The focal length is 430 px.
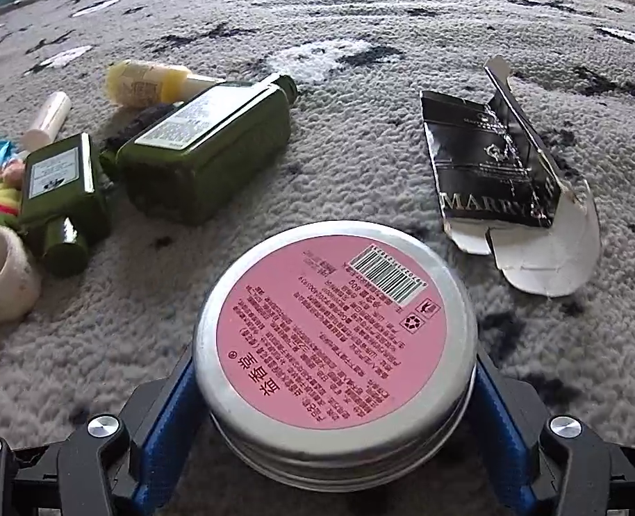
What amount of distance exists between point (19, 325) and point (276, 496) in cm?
12.1

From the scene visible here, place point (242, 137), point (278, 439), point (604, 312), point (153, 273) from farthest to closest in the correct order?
1. point (242, 137)
2. point (153, 273)
3. point (604, 312)
4. point (278, 439)

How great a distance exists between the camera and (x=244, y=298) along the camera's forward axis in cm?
10.2

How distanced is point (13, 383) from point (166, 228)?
9.0 cm

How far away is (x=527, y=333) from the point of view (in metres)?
0.123

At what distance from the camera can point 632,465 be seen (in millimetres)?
65

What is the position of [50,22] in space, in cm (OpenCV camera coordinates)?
(-45.5, -38.7, 53.5)

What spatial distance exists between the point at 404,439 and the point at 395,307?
0.030 metres

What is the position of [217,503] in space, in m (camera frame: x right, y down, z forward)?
(-0.027, 0.064, 0.097)

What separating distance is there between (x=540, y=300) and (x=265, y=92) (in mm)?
150

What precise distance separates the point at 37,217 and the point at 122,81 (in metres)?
0.125

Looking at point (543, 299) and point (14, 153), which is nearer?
point (543, 299)

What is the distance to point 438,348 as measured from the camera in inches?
3.42

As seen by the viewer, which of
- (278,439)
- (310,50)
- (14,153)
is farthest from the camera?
(310,50)

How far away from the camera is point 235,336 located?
0.314 ft

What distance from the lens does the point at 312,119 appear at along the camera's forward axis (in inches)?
8.87

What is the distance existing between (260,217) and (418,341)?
9.9cm

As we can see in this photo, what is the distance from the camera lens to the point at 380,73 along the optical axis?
0.847 feet

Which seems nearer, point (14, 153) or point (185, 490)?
point (185, 490)

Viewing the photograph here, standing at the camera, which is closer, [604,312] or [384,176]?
[604,312]

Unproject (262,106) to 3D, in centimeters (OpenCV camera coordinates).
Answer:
(-2.5, -6.9, 18.7)

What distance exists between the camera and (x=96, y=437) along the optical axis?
0.071 m

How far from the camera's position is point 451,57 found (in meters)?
0.273
